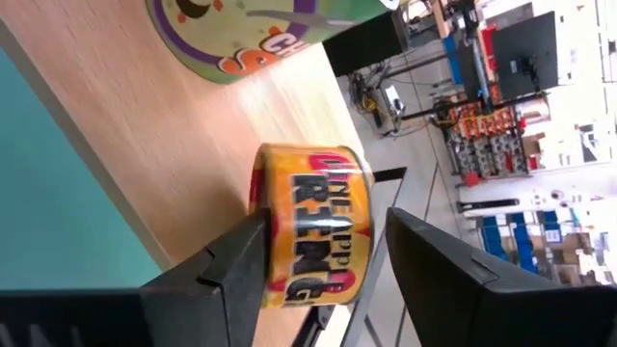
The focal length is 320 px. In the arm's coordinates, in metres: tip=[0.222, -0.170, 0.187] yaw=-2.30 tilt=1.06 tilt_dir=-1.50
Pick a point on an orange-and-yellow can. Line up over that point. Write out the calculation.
Orange-and-yellow can: pixel (313, 226)
Where the gripper would land: (337, 226)
Error right in the picture ≈ -0.012 m
Error up in the picture ≈ -0.001 m
Picture right, in the arm's axes = (cos(yaw), sin(yaw)) = (cos(-2.30), sin(-2.30)) = (-0.666, -0.746)
Picture up, in the arm's axes = (-sin(yaw), cos(yaw)) = (0.746, -0.666)
Move = error right × picture right + error up × picture up = -0.012 × (-0.666, -0.746) + (-0.001) × (0.746, -0.666) = (0.007, 0.010) m
Target = tip + move = (0.222, -0.170) + (0.007, 0.010) = (0.229, -0.160) m
Distance to move = √(0.007² + 0.010²) = 0.012 m
Already lined up (within 0.02 m)? 0.012 < 0.02, so yes
